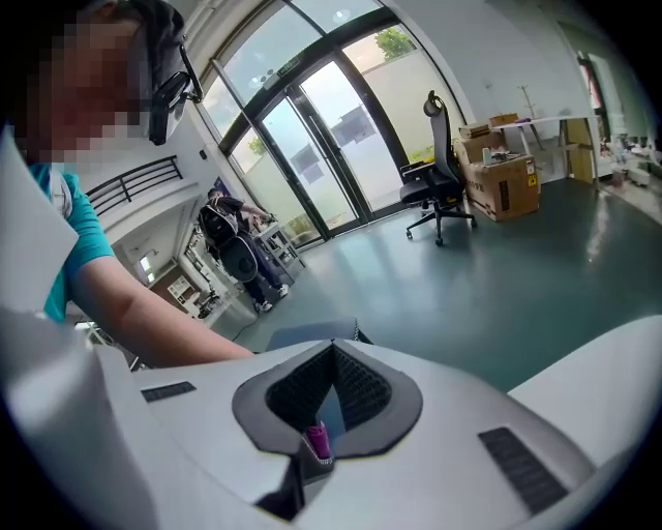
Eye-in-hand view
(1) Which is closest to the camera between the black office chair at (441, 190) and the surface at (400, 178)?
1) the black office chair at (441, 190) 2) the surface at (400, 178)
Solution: 1)
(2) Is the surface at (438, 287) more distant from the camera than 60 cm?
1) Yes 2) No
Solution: 1)
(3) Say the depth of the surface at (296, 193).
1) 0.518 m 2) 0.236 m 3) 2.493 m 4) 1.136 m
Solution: 3)
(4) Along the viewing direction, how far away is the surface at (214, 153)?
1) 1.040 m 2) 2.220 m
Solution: 2)
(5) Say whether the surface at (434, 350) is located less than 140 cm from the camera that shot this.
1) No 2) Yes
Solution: 2)
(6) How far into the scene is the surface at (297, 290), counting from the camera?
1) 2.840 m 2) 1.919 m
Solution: 2)
